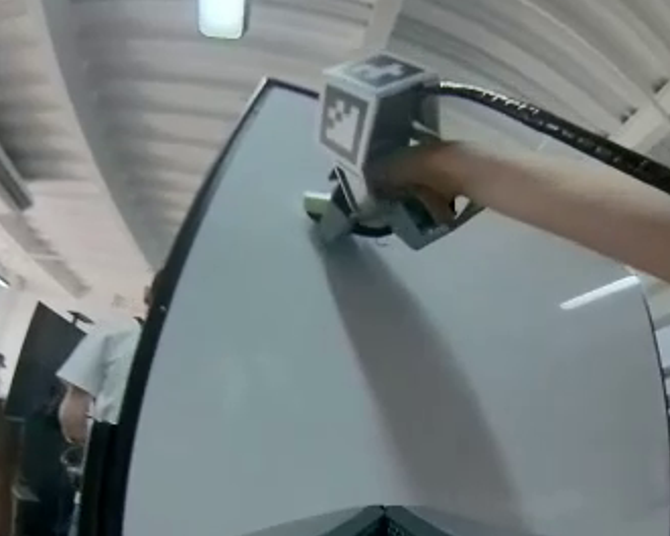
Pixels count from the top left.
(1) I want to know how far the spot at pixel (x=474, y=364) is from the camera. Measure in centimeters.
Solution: ~35.7 cm
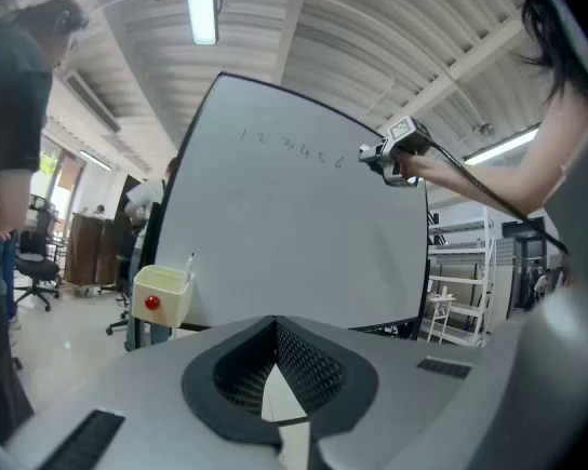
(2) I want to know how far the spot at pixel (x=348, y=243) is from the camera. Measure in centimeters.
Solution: ~55.1 cm
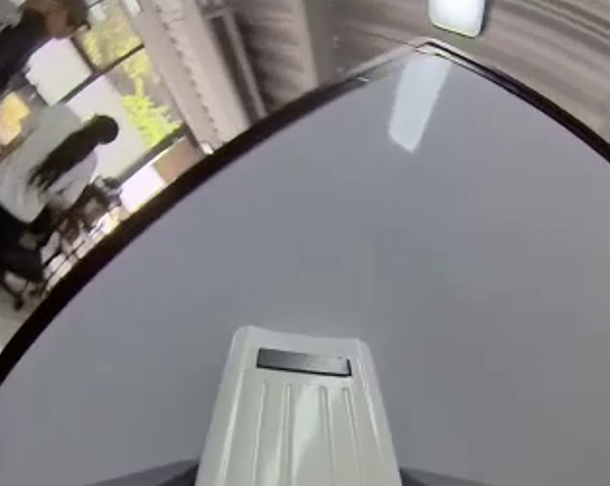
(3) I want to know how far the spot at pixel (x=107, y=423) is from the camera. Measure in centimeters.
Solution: ~10.2 cm
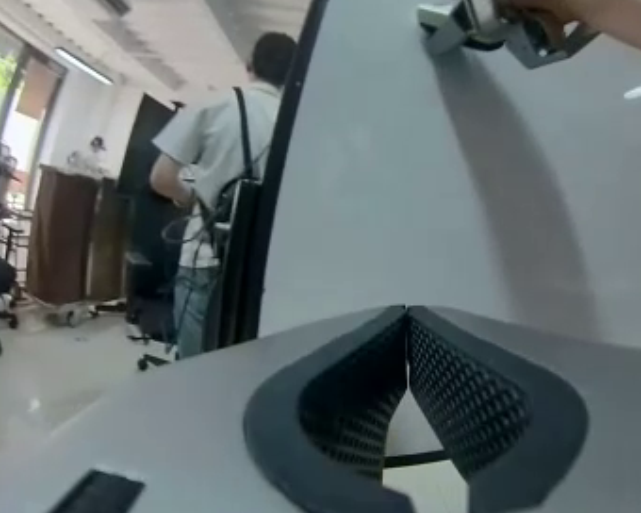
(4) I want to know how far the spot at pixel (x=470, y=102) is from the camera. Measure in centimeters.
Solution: ~27.5 cm
